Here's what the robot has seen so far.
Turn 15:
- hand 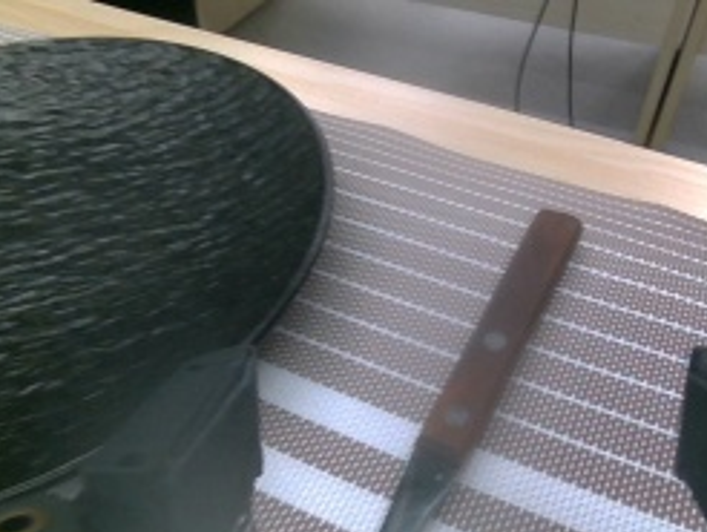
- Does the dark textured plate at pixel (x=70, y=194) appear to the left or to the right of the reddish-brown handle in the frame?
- left
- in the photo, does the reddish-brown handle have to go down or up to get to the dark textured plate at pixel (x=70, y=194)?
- up
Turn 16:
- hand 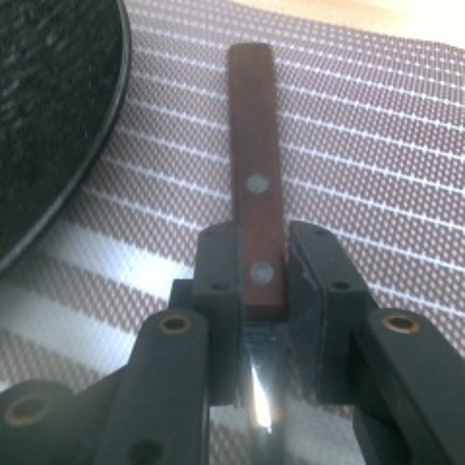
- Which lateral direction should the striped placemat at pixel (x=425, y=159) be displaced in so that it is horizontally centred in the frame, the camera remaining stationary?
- left
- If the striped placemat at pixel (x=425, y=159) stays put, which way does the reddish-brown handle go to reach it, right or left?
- right
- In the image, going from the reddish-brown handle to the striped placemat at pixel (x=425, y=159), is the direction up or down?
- down
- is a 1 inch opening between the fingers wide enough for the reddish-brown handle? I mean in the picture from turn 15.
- yes
